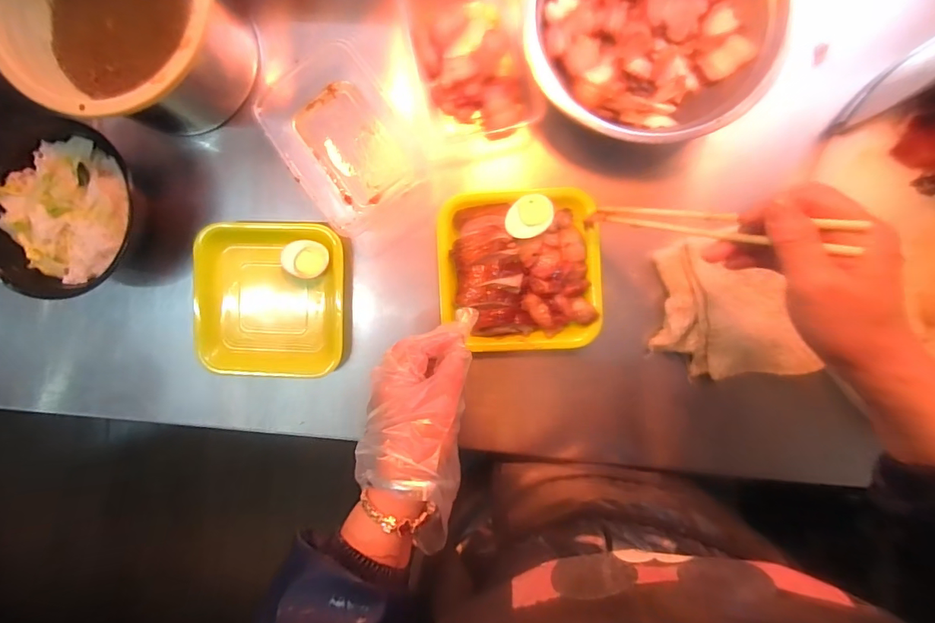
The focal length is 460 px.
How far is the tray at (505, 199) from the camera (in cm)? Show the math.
Edges: (437, 269), (601, 269)
Actual size ≈ 15.9 cm
Apparent size = 601 - 437 = 164 px
Distance = focal length * actual size / apparent size = 460 * 15.9 / 164 = 44.6 cm
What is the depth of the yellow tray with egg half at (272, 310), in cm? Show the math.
Edges: (193, 300), (351, 300)
Actual size ≈ 16.3 cm
Apparent size = 351 - 193 = 158 px
Distance = focal length * actual size / apparent size = 460 * 16.3 / 158 = 47.5 cm
